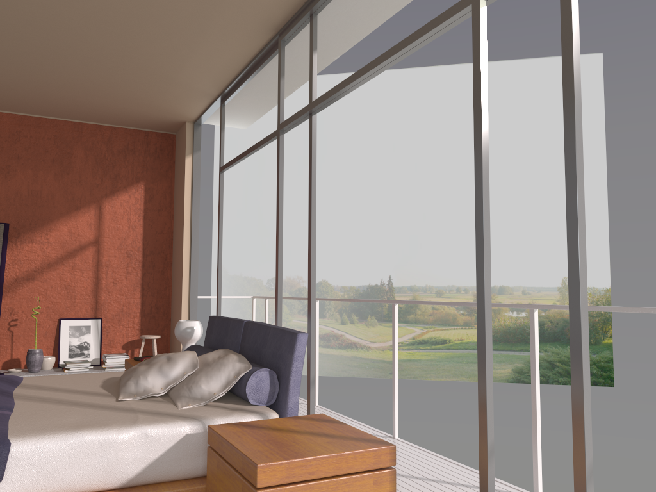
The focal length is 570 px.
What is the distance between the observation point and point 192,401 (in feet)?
9.42

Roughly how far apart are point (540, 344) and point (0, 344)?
19458 millimetres

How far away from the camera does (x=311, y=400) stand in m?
3.77

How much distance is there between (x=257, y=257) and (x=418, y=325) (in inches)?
288

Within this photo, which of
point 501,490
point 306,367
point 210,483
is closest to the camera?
point 210,483

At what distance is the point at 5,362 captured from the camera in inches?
246

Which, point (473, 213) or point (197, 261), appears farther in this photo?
point (473, 213)

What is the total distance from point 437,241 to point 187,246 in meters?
17.1

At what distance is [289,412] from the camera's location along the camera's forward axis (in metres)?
2.84

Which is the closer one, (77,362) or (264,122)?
(77,362)

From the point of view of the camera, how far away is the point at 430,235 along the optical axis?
898 inches

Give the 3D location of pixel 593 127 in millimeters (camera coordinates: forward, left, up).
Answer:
(21780, -10180, 4556)

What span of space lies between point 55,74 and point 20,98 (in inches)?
38.3

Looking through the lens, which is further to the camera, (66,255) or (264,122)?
(264,122)

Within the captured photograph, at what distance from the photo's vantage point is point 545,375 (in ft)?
70.4

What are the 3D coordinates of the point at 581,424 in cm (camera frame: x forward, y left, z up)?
(190, -85, -60)

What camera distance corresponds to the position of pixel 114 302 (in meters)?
6.80

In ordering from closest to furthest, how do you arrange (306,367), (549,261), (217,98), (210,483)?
(210,483), (217,98), (549,261), (306,367)

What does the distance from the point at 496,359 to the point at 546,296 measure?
308 cm

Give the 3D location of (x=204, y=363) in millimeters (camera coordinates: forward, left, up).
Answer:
(3186, 692, -659)

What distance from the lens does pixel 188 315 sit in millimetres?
6617

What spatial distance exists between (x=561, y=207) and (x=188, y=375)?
69.4ft

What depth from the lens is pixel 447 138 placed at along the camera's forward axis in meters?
22.9
